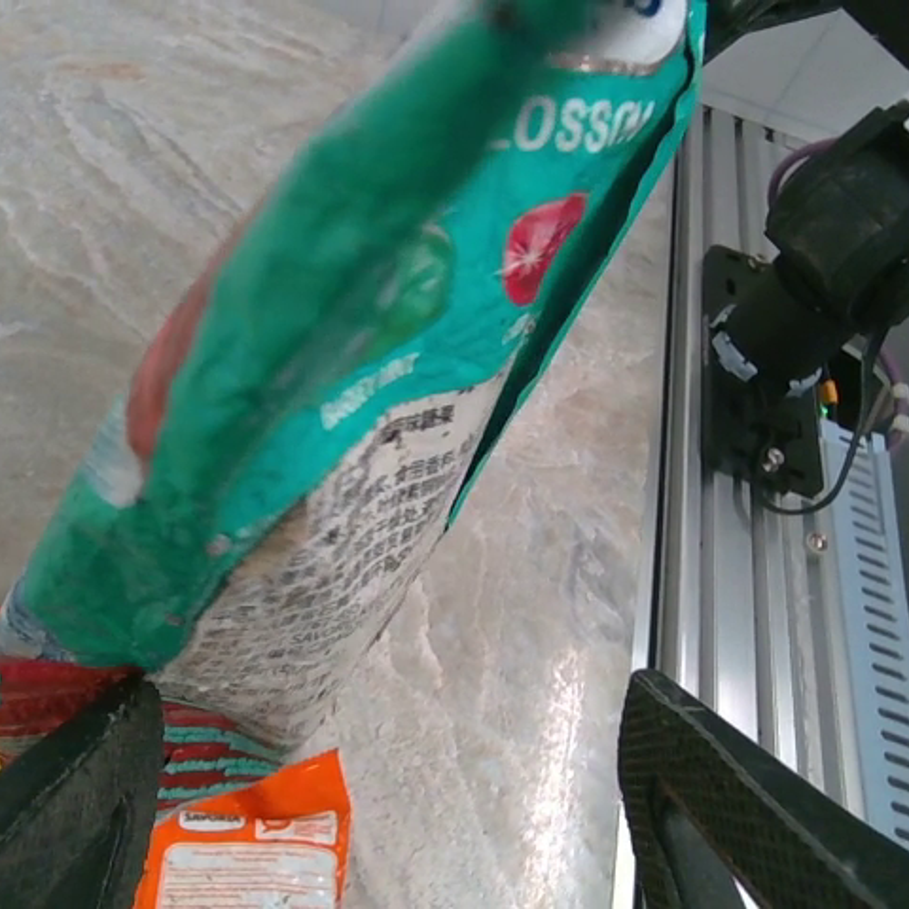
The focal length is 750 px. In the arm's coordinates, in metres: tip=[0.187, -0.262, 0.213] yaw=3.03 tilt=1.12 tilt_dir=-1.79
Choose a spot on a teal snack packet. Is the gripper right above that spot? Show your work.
Teal snack packet: at (319, 406)
Where the gripper would land: (270, 884)
Gap right in the image ≈ -0.016 m, ignoring height (the point only appears right of the landing spot because of the viewpoint)
Gap up in the image ≈ 0.012 m
Image right, in the arm's axes = (cos(yaw), sin(yaw)) = (cos(3.03), sin(3.03)) = (-0.994, 0.111)
Image up, in the arm's axes = (-sin(yaw), cos(yaw)) = (-0.111, -0.994)
Move = gap right × image right + gap up × image up = -0.016 × (-0.994, 0.111) + 0.012 × (-0.111, -0.994) = (0.015, -0.014) m
Goal = tip + move = (0.187, -0.262) + (0.015, -0.014) = (0.202, -0.276) m
Distance to move = √(0.015² + (-0.014)²) = 0.021 m
Lined up (within 0.02 m)? 0.021 ≥ 0.02, so no
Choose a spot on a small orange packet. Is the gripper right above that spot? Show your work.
Small orange packet: at (264, 843)
Where the gripper would land: (270, 884)
Gap right in the image ≈ -0.003 m
Gap up in the image ≈ 0.012 m
Image right, in the arm's axes = (cos(yaw), sin(yaw)) = (cos(3.03), sin(3.03)) = (-0.994, 0.111)
Image up, in the arm's axes = (-sin(yaw), cos(yaw)) = (-0.111, -0.994)
Move = gap right × image right + gap up × image up = -0.003 × (-0.994, 0.111) + 0.012 × (-0.111, -0.994) = (0.002, -0.012) m
Goal = tip + move = (0.187, -0.262) + (0.002, -0.012) = (0.189, -0.274) m
Distance to move = √(0.002² + (-0.012)²) = 0.012 m
Lined up (within 0.02 m)? 0.012 < 0.02, so yes
